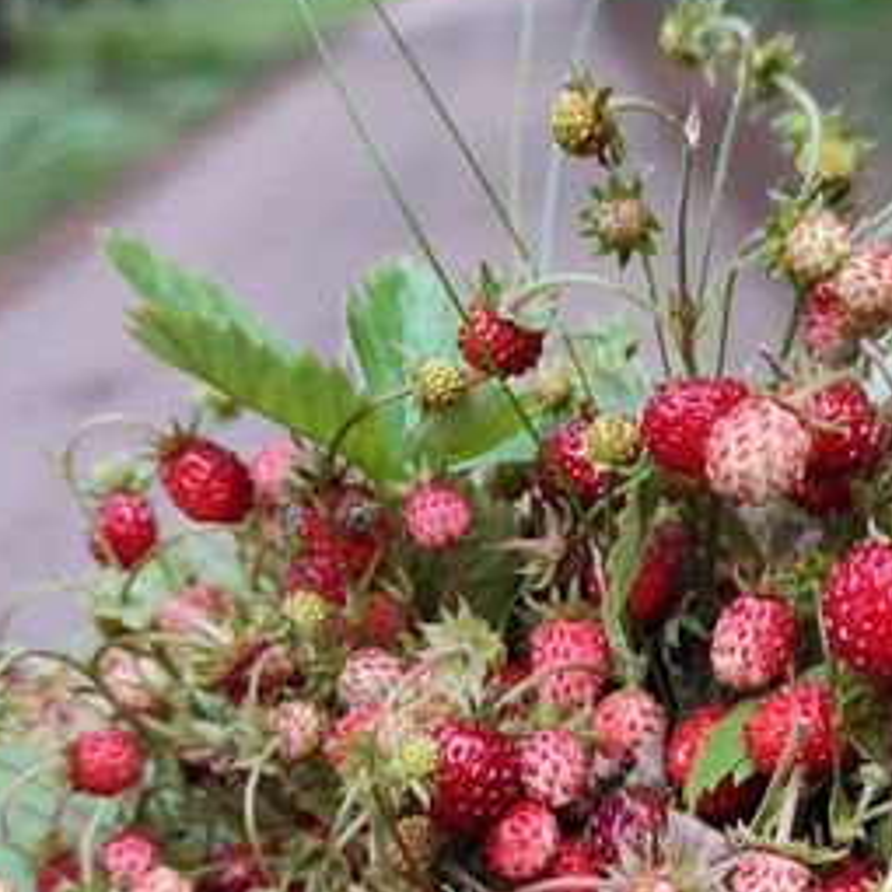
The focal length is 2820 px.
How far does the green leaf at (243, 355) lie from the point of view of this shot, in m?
0.271 meters
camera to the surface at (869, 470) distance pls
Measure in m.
0.264 meters
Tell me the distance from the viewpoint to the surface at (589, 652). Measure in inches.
10.7 inches
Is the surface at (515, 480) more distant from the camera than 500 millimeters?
no
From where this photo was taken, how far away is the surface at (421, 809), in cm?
26.4 centimeters
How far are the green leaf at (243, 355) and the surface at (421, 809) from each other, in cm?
4.7 centimeters
